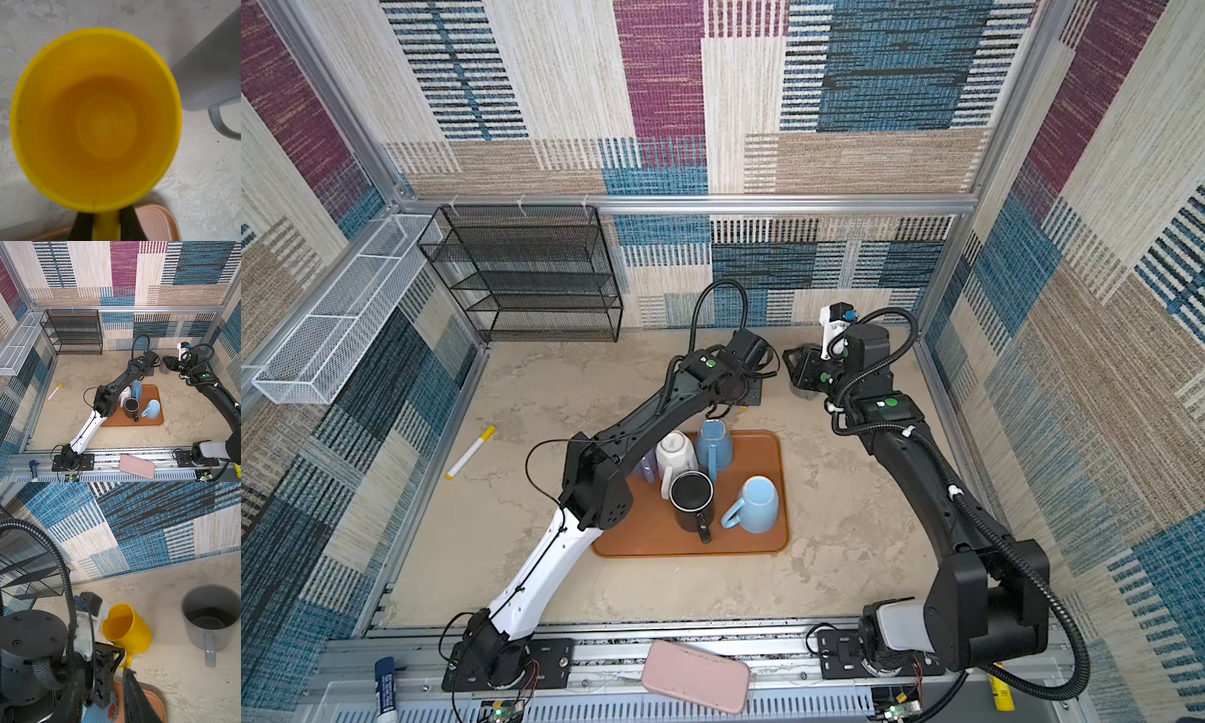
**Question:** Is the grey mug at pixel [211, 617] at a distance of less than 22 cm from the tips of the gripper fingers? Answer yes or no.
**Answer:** No.

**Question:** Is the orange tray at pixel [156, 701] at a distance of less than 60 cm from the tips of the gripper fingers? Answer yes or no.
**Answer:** Yes.

